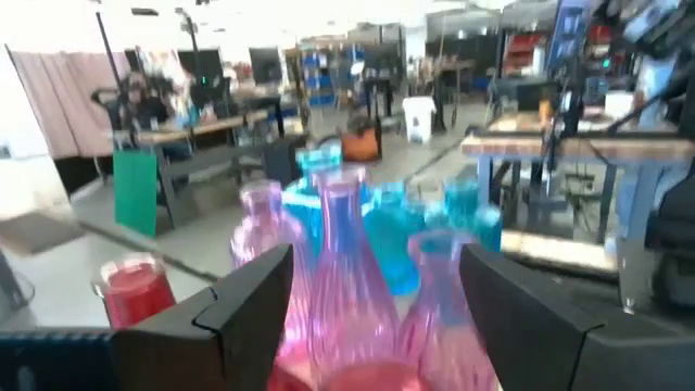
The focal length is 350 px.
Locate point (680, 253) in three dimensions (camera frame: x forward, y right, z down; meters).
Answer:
(0.436, 0.414, 0.069)

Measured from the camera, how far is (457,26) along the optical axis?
4940 millimetres

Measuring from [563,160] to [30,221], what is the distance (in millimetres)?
4667

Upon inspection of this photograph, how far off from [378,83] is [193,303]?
541.7cm

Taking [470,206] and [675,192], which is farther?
[675,192]

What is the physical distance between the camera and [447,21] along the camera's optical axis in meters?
4.919

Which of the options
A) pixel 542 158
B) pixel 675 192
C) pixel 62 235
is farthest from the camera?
pixel 62 235

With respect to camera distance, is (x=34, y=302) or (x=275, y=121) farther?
(x=275, y=121)

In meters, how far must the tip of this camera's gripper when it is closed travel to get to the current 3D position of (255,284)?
0.045

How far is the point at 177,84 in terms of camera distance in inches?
125.93

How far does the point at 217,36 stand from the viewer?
4.052 metres

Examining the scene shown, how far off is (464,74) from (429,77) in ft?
1.640

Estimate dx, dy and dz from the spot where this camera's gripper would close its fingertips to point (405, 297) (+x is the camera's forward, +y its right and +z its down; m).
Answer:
(0.213, 0.041, 0.071)

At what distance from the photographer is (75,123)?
11.575 ft

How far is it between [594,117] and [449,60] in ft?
12.561

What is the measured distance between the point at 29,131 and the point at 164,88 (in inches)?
68.21

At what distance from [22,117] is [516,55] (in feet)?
17.875

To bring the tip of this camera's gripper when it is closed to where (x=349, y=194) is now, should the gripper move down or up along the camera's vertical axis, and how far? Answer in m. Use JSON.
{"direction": "up", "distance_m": 0.021}

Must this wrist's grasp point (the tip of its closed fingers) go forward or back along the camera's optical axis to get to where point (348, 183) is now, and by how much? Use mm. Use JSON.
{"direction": "forward", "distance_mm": 91}

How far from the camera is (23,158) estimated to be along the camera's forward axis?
3.662m

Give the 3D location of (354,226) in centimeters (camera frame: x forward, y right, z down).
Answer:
(20.9, 0.3, 1.7)

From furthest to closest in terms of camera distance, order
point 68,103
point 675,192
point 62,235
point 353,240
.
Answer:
point 68,103
point 62,235
point 675,192
point 353,240

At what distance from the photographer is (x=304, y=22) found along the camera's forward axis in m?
4.959

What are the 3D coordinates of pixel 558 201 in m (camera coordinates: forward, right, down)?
(2.213, 1.323, 0.018)

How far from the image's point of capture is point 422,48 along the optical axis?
507.5cm

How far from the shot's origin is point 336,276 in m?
0.217
